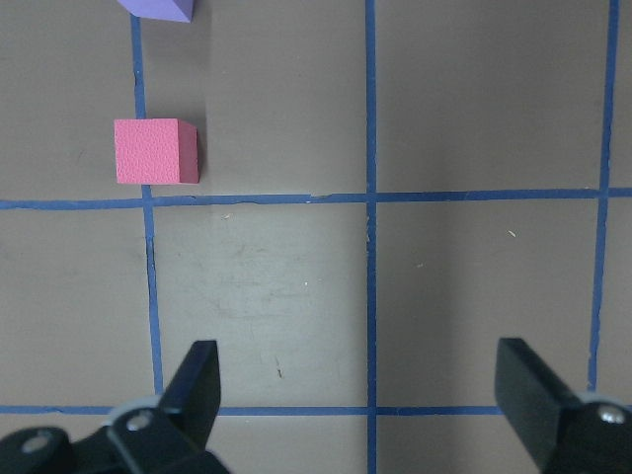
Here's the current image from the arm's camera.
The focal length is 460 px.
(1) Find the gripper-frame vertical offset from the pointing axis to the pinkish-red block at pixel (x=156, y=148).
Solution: Move 62 mm up.
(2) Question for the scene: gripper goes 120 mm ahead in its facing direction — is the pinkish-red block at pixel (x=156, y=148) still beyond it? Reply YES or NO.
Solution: YES
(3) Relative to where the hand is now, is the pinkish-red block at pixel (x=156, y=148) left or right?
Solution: Hmm, left.
